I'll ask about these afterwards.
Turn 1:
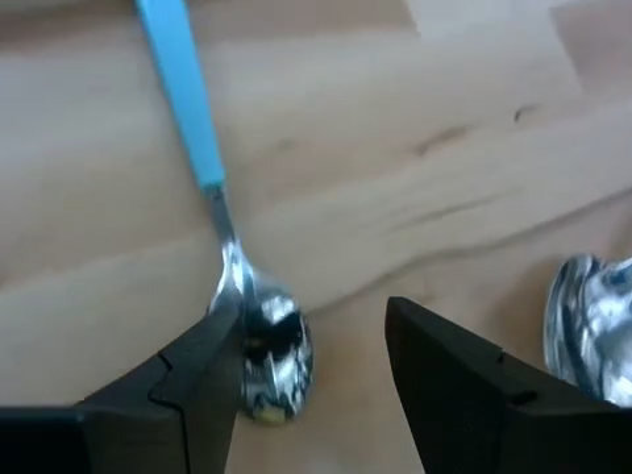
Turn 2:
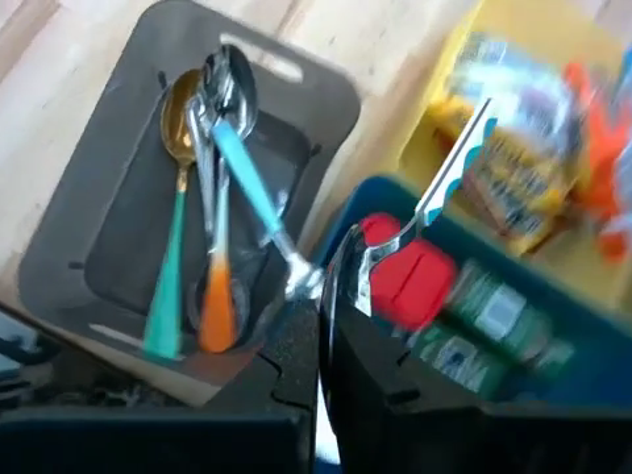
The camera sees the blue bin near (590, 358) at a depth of 32.7 centimetres.
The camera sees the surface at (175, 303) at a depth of 25.8 centimetres.
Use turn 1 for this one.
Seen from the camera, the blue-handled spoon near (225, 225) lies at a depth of 12.7 centimetres.
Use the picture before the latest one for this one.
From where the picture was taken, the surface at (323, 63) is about 14.6 centimetres away.
